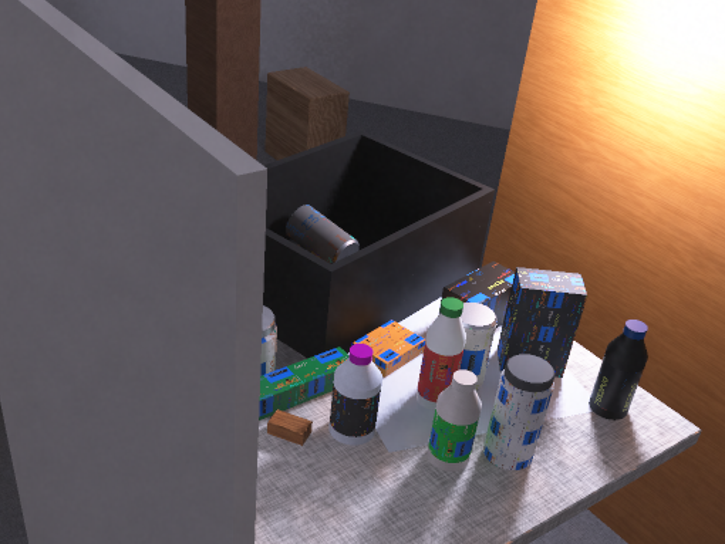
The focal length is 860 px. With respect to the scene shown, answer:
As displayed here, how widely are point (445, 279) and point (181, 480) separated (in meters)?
0.797

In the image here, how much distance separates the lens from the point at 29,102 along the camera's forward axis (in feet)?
2.571

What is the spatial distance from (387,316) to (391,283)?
6.2 cm

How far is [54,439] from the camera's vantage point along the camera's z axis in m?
1.097

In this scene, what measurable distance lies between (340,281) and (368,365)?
0.525 ft

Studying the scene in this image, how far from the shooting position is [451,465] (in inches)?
43.36

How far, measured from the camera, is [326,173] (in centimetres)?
155.1

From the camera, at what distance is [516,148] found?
1.798 m

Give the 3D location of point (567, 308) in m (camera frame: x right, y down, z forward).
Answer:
(0.296, 0.053, 1.234)

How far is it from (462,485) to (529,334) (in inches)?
10.89

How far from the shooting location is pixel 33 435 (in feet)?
3.959

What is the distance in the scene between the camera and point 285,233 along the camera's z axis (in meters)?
1.531

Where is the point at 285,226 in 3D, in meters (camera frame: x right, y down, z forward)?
(-0.137, -0.080, 1.523)

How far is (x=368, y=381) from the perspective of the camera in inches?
42.75

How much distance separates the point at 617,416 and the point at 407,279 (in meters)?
0.377

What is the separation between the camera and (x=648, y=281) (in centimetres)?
160.8

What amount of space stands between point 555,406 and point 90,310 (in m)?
0.711

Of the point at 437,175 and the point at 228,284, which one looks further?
the point at 437,175

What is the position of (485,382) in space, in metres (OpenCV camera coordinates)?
(0.184, 0.166, 1.273)
